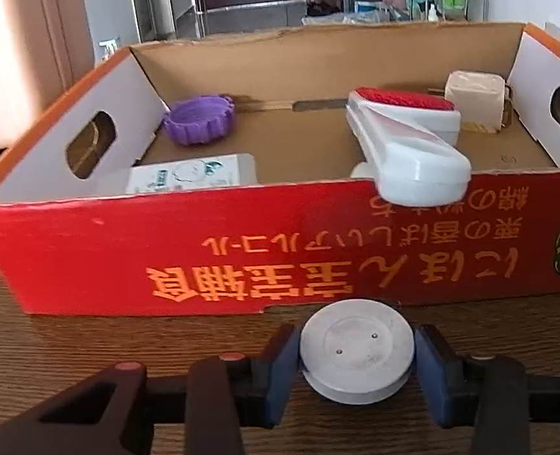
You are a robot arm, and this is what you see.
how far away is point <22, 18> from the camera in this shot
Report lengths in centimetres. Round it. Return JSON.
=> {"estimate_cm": 33}
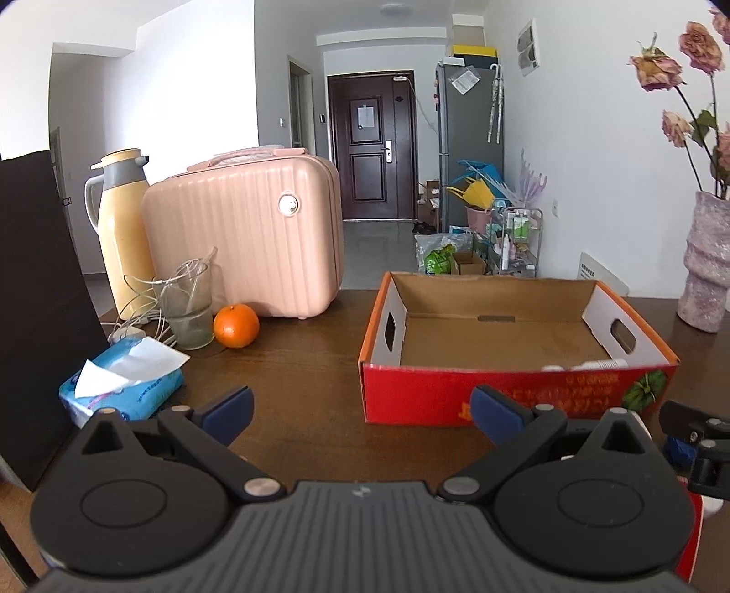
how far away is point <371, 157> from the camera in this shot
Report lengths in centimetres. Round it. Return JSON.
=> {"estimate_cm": 437}
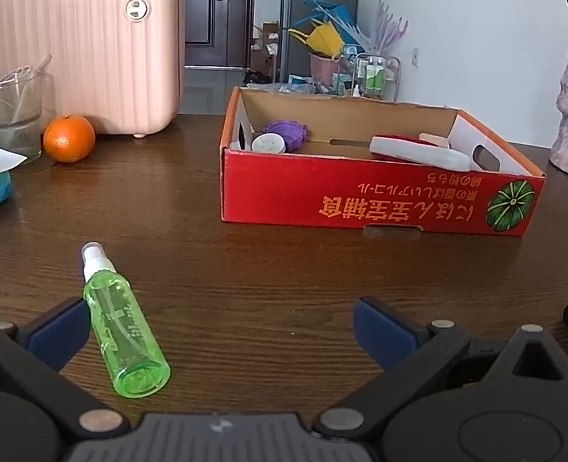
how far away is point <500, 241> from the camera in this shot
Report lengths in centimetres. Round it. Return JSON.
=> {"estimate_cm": 39}
